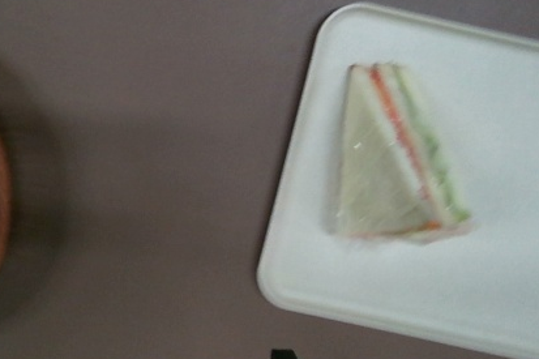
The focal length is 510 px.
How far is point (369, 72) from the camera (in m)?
0.412
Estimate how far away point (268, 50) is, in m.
0.419
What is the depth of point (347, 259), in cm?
44.4
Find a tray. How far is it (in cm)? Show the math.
Location: (505, 265)
Opposite edges: (429, 339), (496, 33)
Size in the image = sqrt((496 - 429)**2 + (339 - 33)**2) = 313 px
True size ~ 27.1 cm
Depth = focal length * true size / size in the image = 510 * 27.1 / 313 = 44.2 cm
